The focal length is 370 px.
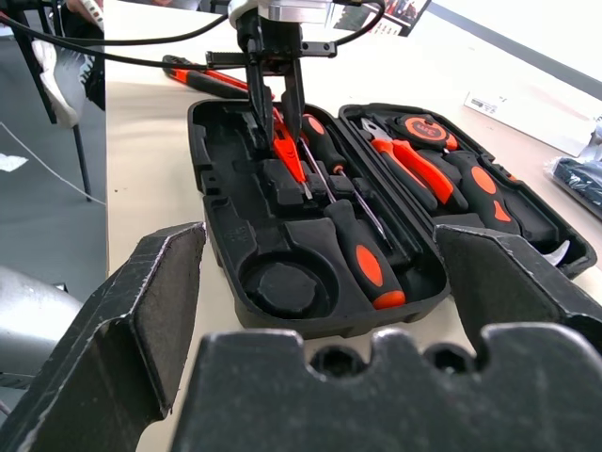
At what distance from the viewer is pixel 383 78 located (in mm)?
574

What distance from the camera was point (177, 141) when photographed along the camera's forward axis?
1.062ft

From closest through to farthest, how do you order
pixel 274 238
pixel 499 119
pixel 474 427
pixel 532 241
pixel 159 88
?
pixel 474 427
pixel 274 238
pixel 532 241
pixel 159 88
pixel 499 119

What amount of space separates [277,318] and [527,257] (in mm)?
137

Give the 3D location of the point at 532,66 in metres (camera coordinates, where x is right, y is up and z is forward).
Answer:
(0.532, 0.356, 0.836)

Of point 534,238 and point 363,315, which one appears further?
point 534,238

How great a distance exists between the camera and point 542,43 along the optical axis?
0.813m

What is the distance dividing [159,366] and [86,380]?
1.3 cm

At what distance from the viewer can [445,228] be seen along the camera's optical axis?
9.9cm

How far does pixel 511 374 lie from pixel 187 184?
26.7 cm

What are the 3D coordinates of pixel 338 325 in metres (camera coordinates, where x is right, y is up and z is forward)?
(0.021, -0.053, 0.193)

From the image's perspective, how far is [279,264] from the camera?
22.4 cm

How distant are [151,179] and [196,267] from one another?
20.8 centimetres

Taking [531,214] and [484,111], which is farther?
[484,111]

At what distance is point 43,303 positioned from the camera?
0.345 meters

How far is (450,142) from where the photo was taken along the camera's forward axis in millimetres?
386

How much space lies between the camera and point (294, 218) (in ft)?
0.888

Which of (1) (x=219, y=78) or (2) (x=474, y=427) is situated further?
(1) (x=219, y=78)

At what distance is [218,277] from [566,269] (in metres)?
0.247

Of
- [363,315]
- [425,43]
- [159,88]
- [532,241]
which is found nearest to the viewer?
[363,315]

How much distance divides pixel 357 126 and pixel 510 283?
335mm

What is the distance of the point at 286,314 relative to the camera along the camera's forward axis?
7.96 inches

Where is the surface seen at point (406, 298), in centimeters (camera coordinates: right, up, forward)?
(6.9, -4.7, 23.4)
